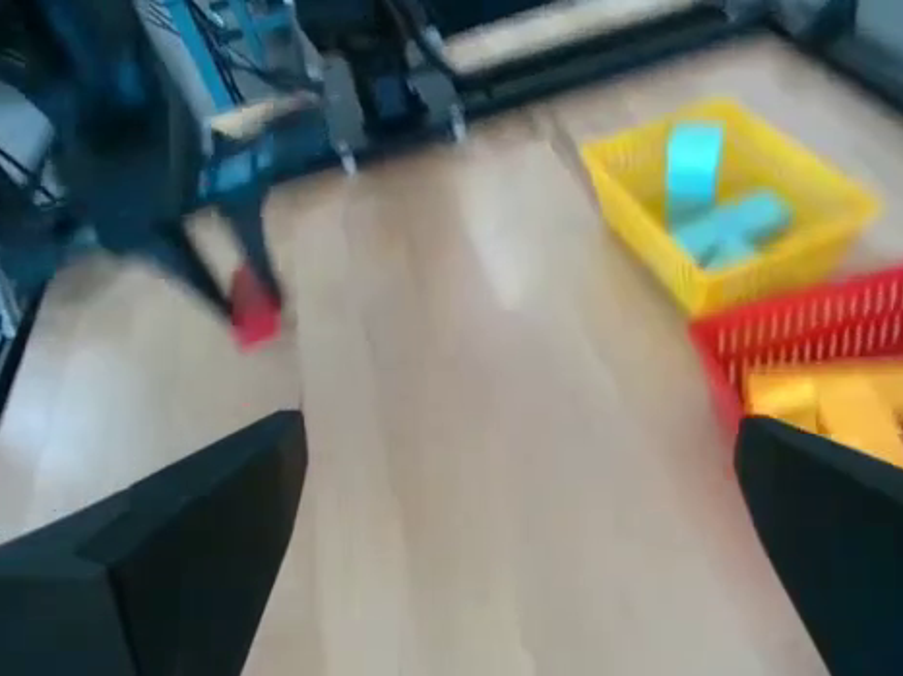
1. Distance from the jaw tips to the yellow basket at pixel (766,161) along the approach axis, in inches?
12.7 inches
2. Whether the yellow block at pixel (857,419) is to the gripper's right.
yes
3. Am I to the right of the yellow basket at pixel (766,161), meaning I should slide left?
no
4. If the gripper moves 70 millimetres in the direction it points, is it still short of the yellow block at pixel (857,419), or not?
yes
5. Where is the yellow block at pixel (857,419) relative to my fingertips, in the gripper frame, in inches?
6.9 inches to the right, then 3.1 inches down, then 6.4 inches forward
